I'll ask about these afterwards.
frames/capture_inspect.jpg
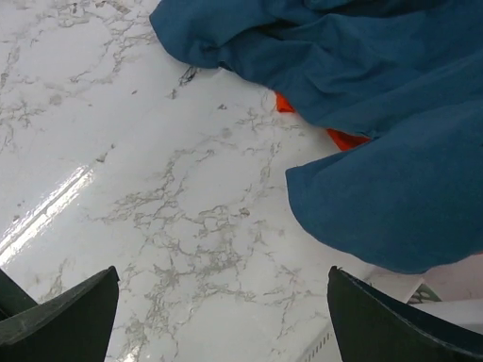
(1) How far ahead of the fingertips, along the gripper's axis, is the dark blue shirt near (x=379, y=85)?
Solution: 10.2 inches
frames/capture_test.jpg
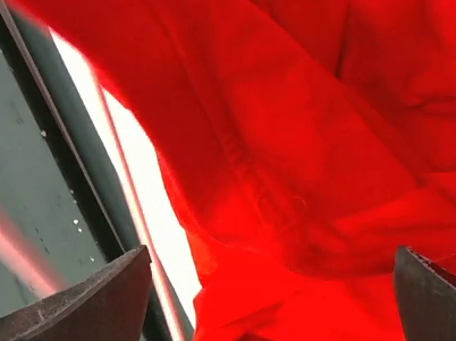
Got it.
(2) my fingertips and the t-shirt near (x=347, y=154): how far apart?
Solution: 1.9 inches
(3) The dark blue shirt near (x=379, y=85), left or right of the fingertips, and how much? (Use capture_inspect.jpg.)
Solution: right by 6.1 inches
